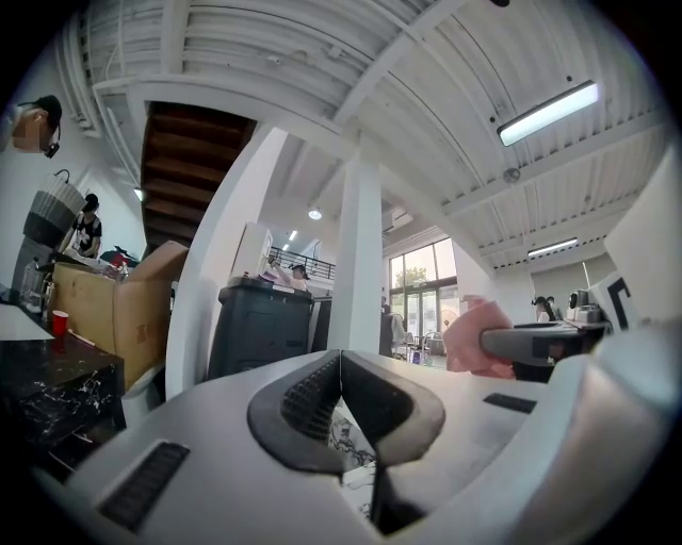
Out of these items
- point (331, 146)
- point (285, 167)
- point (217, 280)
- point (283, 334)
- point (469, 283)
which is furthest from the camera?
point (469, 283)

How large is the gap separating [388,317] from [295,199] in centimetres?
423.3

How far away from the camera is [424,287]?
227.41 inches

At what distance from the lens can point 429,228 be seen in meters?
5.05

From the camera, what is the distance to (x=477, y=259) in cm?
294.4

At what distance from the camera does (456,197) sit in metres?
1.91

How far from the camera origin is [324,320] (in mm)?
1219

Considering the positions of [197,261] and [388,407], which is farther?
[197,261]

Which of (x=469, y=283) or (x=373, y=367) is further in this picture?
(x=469, y=283)

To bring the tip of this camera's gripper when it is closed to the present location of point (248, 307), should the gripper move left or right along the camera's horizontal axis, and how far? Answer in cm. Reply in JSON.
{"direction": "left", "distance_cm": 48.0}

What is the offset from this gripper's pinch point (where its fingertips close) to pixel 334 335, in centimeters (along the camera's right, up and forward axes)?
(-3.9, -31.8, 79.1)

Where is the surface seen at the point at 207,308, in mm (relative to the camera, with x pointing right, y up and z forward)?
(-831, -227, 838)

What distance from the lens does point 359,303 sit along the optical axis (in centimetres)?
83.2

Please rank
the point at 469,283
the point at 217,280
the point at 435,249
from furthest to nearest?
1. the point at 435,249
2. the point at 469,283
3. the point at 217,280

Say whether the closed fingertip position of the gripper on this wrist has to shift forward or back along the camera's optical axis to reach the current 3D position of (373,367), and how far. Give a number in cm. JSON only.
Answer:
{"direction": "back", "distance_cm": 2.9}

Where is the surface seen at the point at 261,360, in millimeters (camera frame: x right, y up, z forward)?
(-409, -465, 740)

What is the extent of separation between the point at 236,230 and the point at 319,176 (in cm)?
303.6

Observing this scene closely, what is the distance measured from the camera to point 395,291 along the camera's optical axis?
6.40m

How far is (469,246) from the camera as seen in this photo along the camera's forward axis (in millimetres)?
2598

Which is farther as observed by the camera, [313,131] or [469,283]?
[469,283]

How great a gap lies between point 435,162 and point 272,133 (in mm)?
1761

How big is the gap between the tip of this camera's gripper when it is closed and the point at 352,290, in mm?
742

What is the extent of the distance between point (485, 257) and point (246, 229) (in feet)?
15.15

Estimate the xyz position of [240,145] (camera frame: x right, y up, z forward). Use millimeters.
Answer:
(-998, 1283, 1221)

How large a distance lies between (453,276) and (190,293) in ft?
20.94

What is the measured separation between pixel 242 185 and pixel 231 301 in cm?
82.0

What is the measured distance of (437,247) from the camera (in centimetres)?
572.6
